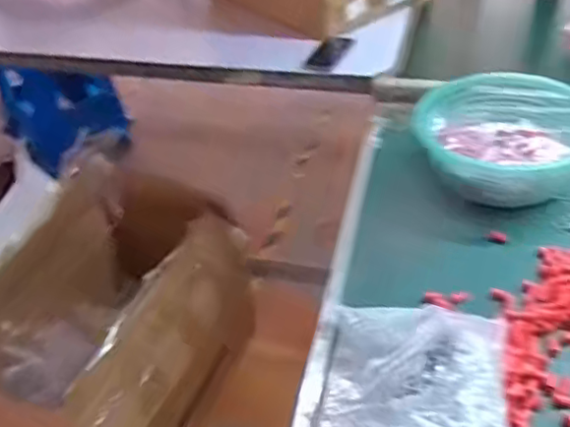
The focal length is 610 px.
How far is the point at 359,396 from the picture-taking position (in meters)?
0.657

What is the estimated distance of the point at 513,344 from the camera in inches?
28.11

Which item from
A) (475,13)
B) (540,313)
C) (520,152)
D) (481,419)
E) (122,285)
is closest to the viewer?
(481,419)

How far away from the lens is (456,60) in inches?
80.66

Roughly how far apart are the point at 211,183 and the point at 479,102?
1542 millimetres

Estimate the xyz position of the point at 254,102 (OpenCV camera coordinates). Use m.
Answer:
(-0.115, -0.422, 2.345)

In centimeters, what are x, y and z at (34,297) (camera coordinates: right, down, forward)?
(-61.3, 20.7, 153.8)

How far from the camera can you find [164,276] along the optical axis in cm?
122.8

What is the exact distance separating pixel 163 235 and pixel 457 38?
1168mm

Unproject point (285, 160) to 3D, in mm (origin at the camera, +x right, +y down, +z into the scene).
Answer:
(1, -196, 2290)

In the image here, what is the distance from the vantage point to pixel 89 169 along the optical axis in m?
1.501

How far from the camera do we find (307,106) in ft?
7.442

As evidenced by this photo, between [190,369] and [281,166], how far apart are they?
3.701ft

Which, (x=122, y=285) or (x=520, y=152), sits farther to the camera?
(x=122, y=285)

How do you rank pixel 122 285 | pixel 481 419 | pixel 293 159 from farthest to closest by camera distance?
pixel 293 159, pixel 122 285, pixel 481 419

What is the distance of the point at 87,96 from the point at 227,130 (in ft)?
1.801

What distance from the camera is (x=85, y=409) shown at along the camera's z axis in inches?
43.07

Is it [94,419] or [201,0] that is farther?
[201,0]

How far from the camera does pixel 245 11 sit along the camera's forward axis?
195.2 centimetres

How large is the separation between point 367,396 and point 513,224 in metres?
0.398

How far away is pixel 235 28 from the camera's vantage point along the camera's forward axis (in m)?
2.047

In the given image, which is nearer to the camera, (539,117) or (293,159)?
(539,117)

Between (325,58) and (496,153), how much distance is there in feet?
1.854
